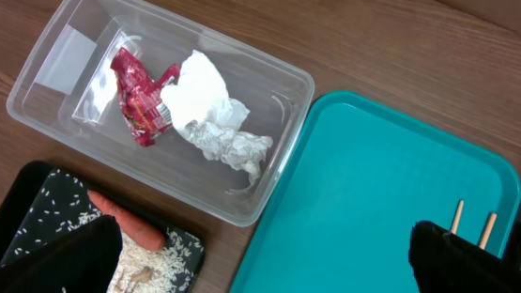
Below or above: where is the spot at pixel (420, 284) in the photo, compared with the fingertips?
below

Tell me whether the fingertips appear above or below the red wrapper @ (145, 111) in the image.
below

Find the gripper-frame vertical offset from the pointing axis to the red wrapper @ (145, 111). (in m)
0.091 metres down

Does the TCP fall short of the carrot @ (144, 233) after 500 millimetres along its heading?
no

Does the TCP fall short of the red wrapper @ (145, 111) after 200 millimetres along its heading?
yes

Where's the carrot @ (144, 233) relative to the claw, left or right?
left

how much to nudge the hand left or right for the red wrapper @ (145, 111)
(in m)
0.163 metres to the left

